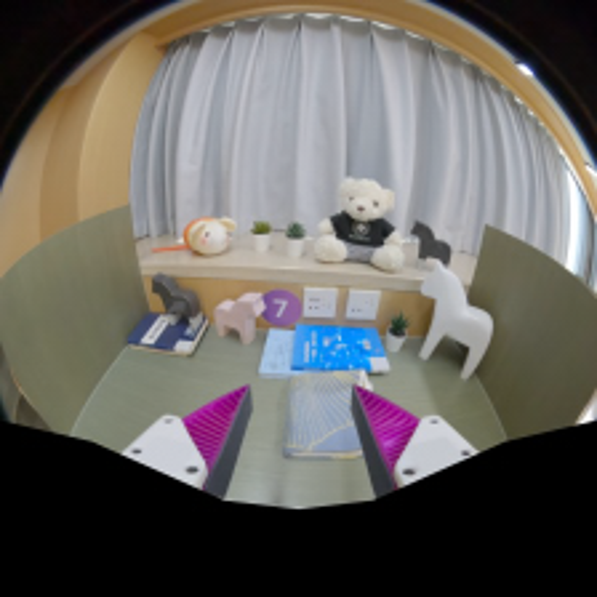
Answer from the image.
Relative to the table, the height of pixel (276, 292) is 5.0 inches.
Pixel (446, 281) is 9.1 inches above the table.
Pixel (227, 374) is 0.0 inches above the table.
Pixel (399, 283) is 7.0 inches above the table.
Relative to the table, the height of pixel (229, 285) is 5.4 inches.
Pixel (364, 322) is 1.8 inches above the table.
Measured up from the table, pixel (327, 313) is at 2.9 inches.
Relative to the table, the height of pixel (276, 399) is 0.0 inches.
